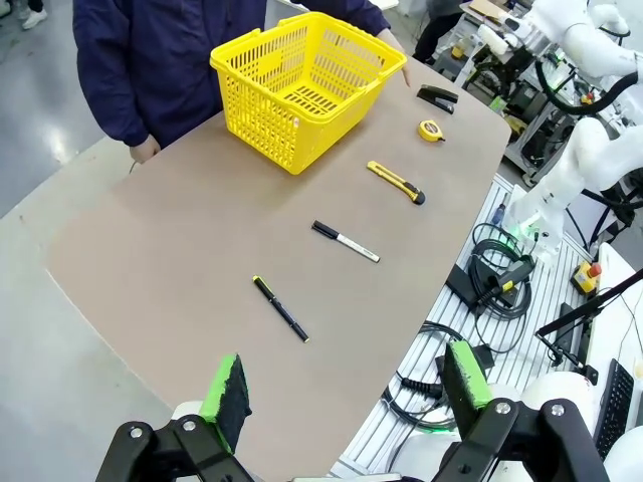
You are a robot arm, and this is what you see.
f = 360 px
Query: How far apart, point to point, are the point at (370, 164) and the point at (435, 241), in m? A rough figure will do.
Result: 0.22 m or so.
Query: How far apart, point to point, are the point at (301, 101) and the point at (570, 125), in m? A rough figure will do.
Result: 2.35 m or so.
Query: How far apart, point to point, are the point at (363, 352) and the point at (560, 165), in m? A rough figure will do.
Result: 0.76 m or so.
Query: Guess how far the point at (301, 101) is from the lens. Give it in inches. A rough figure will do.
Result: 32 in, roughly.
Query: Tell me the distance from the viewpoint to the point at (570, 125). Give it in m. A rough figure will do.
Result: About 2.13 m.
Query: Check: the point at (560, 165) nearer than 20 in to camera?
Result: no
